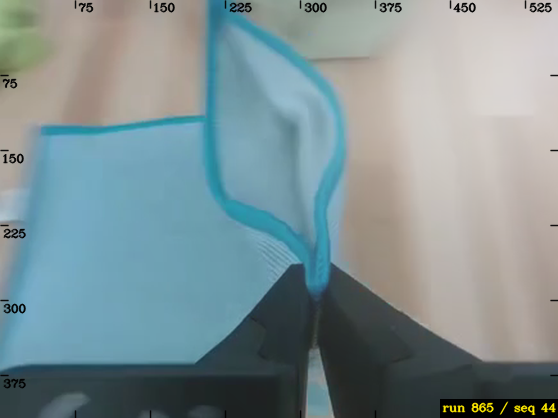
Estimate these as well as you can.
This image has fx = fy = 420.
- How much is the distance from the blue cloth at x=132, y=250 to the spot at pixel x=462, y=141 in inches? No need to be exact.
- Straight line: 9 in.
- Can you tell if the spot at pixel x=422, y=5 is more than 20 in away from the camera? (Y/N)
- N.
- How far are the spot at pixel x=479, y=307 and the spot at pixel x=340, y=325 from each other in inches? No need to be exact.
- About 7 in, straight-line.
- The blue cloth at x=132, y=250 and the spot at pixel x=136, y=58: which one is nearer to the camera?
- The blue cloth at x=132, y=250 is closer.
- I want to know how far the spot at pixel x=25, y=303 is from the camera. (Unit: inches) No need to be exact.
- About 10 in.
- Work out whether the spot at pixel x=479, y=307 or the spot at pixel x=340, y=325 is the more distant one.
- The farther one is the spot at pixel x=479, y=307.
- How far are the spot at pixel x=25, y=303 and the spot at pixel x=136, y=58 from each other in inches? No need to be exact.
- They're about 8 in apart.
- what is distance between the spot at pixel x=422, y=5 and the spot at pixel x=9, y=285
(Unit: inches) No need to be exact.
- ~15 in
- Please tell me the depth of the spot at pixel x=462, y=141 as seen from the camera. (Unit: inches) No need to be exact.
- Its depth is about 11 in.
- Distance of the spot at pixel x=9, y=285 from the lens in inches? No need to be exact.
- That's 10 in.
